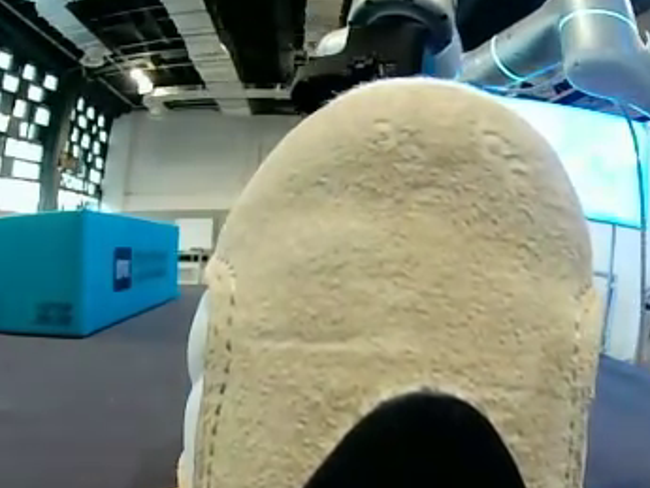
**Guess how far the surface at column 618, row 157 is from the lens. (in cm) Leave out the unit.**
171.7

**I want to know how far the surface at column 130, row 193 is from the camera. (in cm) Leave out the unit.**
653.9

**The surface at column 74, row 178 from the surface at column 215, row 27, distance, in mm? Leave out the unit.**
3505

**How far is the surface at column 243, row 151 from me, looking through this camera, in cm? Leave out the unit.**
676.1

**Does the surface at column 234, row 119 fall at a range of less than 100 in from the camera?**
no

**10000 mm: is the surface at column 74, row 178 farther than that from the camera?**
no

